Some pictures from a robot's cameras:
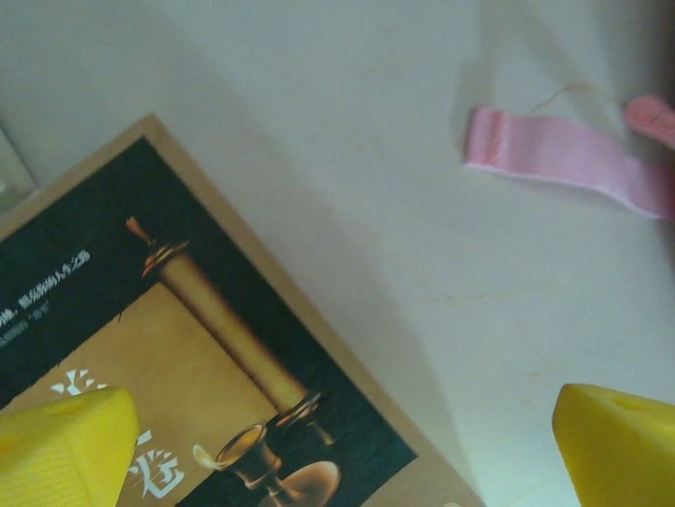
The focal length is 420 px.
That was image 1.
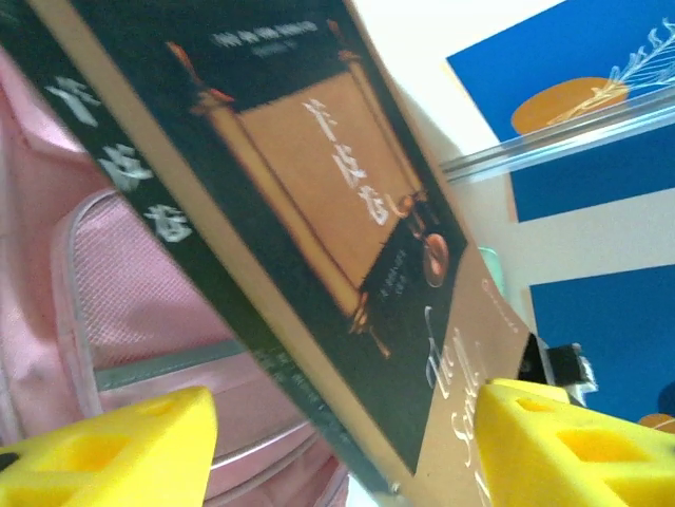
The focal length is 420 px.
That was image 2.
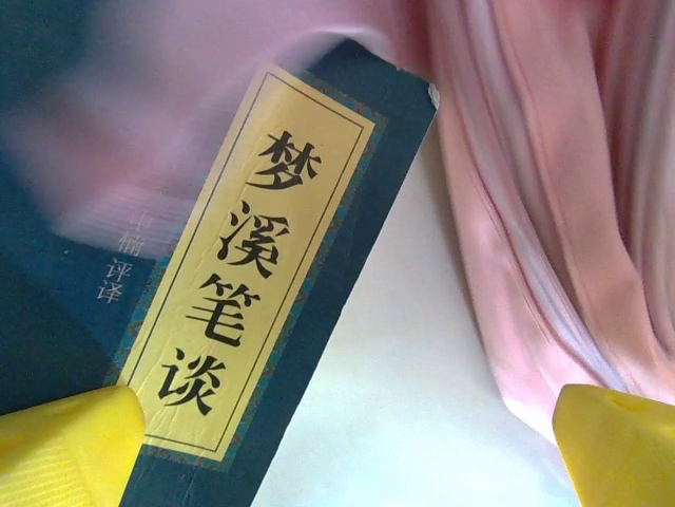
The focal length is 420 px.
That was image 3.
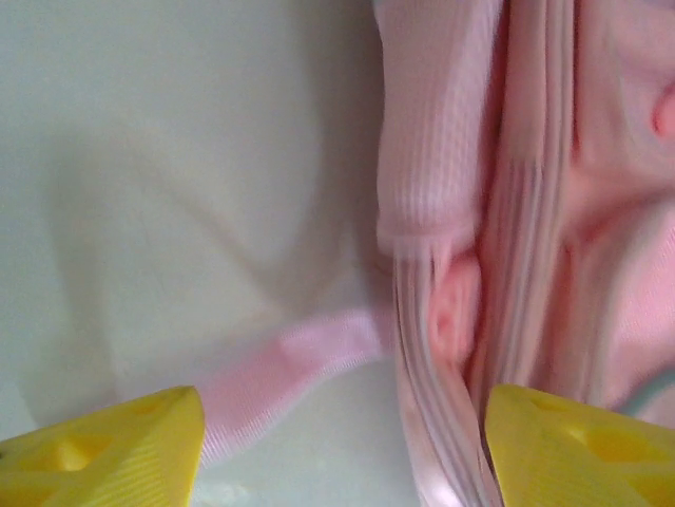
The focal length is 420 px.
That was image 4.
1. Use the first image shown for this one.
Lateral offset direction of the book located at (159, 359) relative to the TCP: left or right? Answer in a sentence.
Relative to the gripper, the book located at (159, 359) is on the left.
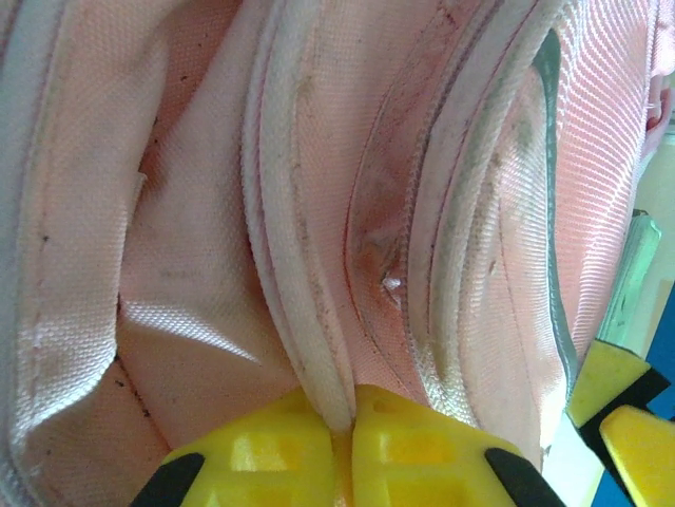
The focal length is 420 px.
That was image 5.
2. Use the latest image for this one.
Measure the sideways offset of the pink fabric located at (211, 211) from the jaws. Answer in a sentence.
Compared with the fingertips, the pink fabric located at (211, 211) sits off to the side by 2.9 cm to the left.
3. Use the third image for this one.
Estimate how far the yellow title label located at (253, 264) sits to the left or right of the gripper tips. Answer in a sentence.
Measured sideways from the fingers, the position of the yellow title label located at (253, 264) is 2.2 cm to the left.
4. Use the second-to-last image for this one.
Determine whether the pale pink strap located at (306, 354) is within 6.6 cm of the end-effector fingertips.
No
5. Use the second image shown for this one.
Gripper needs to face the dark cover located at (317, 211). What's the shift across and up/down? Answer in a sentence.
You point straight at the dark cover located at (317, 211) after moving 0.7 cm to the left and 3.2 cm up.
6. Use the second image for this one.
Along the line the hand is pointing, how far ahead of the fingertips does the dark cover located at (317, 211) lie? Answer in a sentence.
For the fingertips to be even with the dark cover located at (317, 211), the arm must advance 4.0 cm.
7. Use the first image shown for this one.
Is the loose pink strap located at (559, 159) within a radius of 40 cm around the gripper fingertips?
Yes
